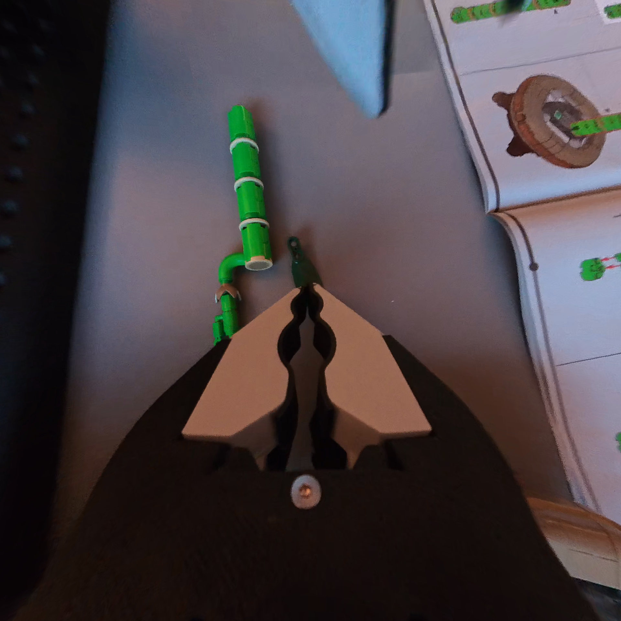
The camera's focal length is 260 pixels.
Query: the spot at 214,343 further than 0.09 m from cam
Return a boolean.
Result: True
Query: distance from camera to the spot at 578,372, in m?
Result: 0.144 m
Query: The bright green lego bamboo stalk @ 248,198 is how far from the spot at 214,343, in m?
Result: 0.086 m
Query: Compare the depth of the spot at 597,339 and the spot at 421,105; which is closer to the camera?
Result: The spot at 597,339
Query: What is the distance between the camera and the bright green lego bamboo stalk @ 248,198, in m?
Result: 0.151 m
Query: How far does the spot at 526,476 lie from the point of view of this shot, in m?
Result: 0.139 m
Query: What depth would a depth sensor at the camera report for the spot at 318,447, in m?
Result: 0.144 m
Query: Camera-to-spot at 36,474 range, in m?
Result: 0.138 m
